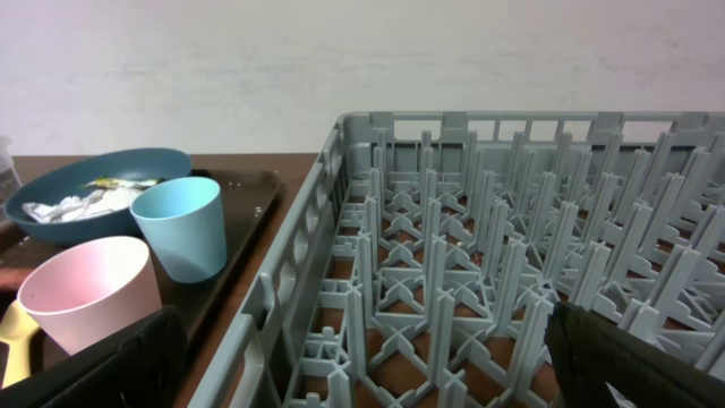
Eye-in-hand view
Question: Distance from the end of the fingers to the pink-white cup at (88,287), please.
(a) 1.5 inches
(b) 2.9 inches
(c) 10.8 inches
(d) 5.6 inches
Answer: c

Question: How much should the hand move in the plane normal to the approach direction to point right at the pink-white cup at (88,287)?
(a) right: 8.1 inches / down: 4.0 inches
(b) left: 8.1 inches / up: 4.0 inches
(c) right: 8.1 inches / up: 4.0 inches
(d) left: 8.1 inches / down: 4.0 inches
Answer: d

